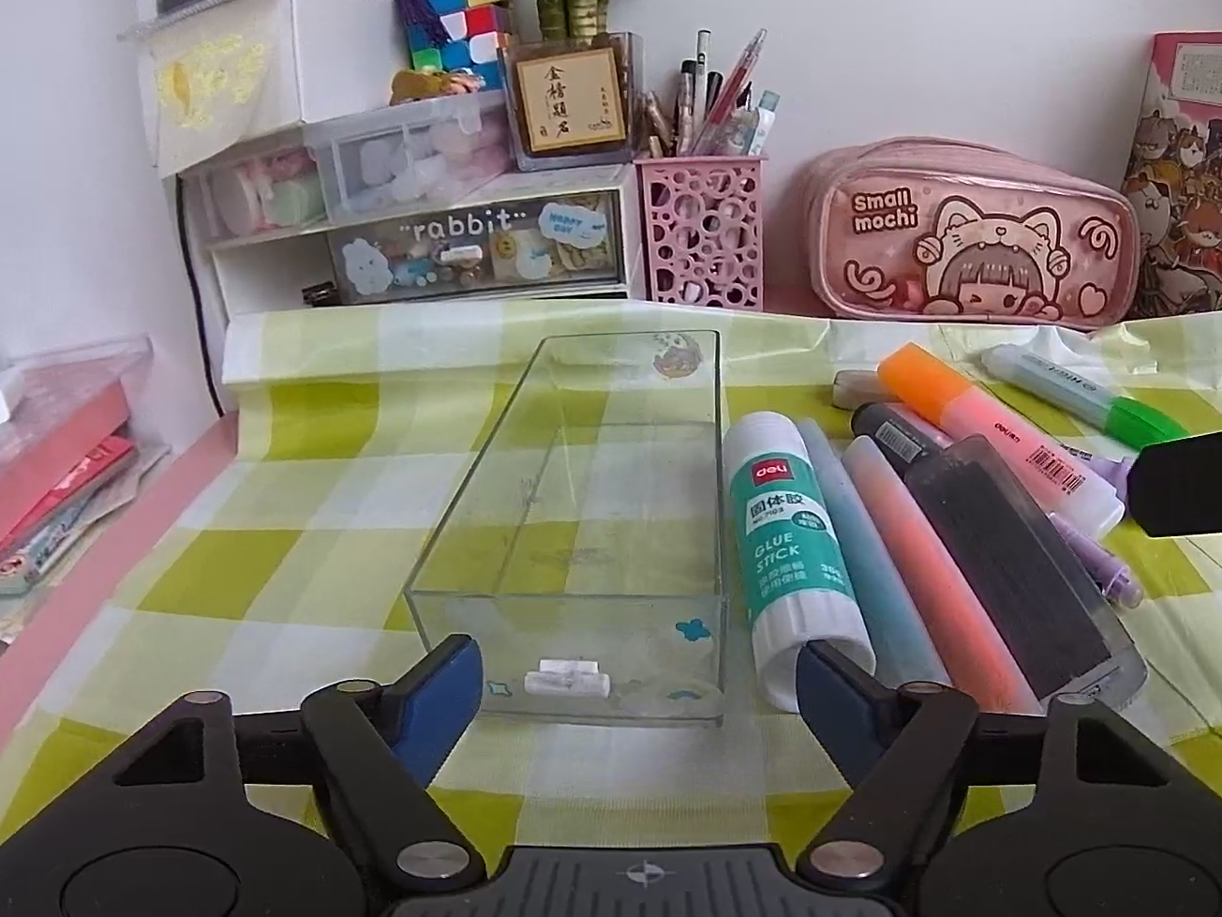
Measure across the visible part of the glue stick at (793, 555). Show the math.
Actual size ≈ 2.7 cm
Edges: (741, 573), (837, 542)
Size in pixels = √((837 − 741)² + (573 − 542)²) = 101 px
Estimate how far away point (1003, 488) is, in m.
0.204
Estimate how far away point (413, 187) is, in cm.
28.6
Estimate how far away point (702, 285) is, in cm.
40.0
